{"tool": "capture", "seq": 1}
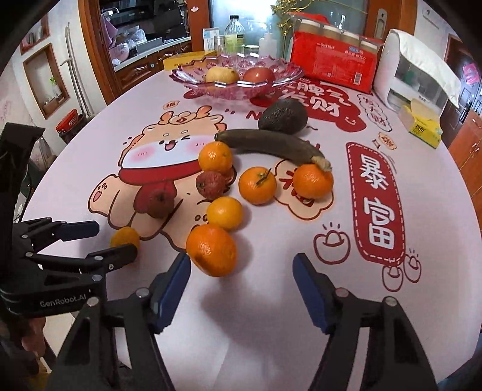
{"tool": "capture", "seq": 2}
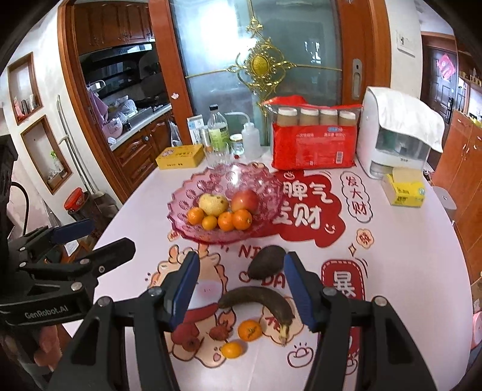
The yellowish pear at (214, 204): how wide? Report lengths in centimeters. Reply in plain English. Best guess: 4.9 cm.
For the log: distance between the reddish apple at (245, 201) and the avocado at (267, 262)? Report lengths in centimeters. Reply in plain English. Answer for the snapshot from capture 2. It comes to 15.3 cm.
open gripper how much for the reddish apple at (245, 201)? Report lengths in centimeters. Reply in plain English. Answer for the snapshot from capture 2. It's about 6.3 cm across.
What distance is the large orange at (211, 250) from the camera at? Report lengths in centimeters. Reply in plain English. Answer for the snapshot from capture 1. Around 13.2 cm.
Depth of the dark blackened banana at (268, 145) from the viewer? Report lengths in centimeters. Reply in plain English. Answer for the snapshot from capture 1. Somewhere near 21.5 cm.
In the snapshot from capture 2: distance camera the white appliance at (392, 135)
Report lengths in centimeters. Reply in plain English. Roughly 37.1 cm.
